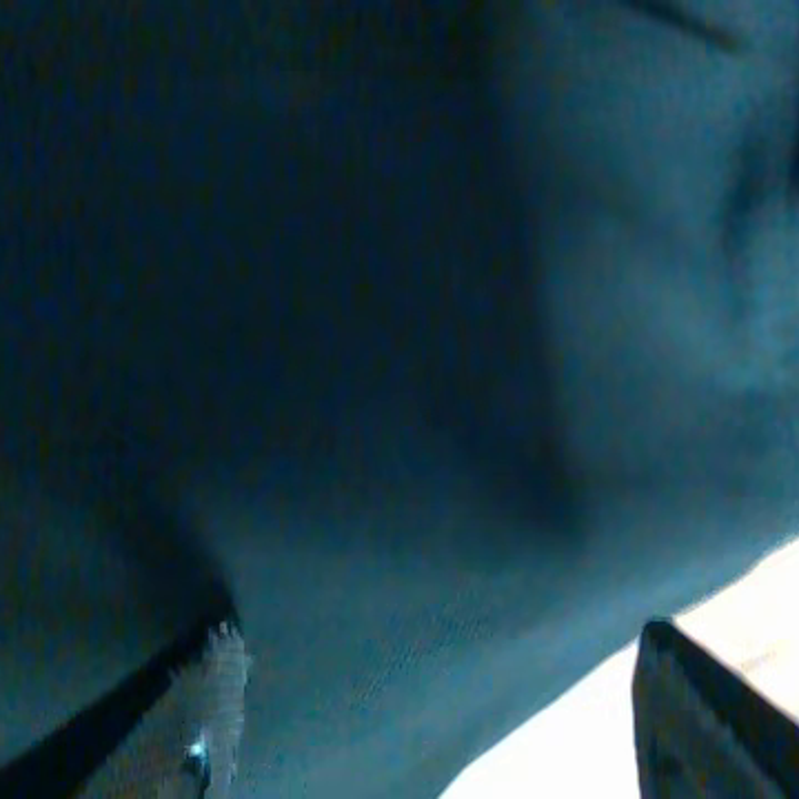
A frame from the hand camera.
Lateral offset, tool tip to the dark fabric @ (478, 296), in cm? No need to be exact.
right: 1 cm
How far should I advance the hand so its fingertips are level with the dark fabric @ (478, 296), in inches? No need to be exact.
about 3 in
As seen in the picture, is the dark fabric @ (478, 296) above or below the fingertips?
above
